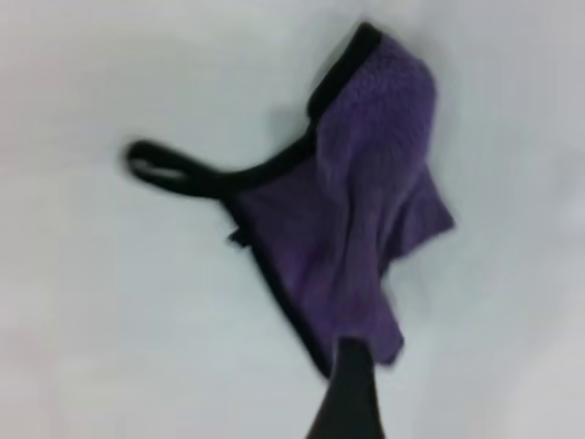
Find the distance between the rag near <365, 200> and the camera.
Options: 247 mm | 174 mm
247 mm

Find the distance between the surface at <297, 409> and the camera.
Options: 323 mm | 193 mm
323 mm

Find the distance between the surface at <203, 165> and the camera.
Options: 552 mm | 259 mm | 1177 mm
259 mm

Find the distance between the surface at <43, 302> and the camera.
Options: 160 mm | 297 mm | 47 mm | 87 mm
297 mm

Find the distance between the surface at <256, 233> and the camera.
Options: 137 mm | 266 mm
266 mm

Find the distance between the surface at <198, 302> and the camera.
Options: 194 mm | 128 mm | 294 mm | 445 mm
294 mm

